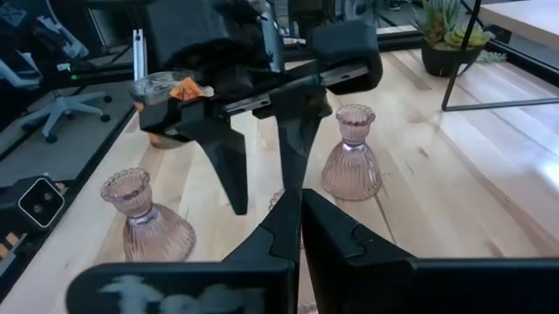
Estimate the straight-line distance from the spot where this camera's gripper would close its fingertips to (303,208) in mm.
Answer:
18

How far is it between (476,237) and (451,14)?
417 mm

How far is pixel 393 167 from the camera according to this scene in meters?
0.347

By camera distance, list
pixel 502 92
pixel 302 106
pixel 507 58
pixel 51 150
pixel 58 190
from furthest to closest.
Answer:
pixel 51 150 → pixel 507 58 → pixel 502 92 → pixel 58 190 → pixel 302 106

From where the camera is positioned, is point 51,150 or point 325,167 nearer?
point 325,167

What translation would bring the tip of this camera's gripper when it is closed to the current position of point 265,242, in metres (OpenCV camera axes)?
(-0.013, 0.002, -0.044)

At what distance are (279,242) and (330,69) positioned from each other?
0.464 ft

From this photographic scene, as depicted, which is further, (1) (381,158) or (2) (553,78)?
(2) (553,78)

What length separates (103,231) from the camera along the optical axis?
0.309 metres

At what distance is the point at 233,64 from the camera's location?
0.193 meters

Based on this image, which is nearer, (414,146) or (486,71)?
(414,146)

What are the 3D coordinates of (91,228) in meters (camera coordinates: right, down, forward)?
(-0.208, 0.082, 0.315)

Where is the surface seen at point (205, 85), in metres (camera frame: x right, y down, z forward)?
(-0.053, -0.051, 0.209)

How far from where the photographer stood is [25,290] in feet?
0.858

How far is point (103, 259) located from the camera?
0.920 ft

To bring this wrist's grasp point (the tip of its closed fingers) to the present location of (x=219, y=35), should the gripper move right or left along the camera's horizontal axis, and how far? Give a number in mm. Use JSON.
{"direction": "left", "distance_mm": 40}

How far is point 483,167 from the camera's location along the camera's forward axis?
1.086 ft

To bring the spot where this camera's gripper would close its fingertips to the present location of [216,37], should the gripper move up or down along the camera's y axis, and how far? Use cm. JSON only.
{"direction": "up", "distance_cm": 7.8}

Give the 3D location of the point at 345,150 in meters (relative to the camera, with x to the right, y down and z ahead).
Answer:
(0.072, -0.005, 0.304)

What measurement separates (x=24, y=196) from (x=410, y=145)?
448 mm

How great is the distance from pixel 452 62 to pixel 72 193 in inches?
24.41

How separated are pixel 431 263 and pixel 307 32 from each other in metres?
0.678

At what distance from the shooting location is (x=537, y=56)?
20.19 inches

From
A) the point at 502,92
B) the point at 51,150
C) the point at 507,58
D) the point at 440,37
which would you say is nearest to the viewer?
the point at 502,92

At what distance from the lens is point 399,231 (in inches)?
10.78

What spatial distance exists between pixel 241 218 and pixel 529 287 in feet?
0.935

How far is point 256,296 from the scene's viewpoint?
0.034 metres
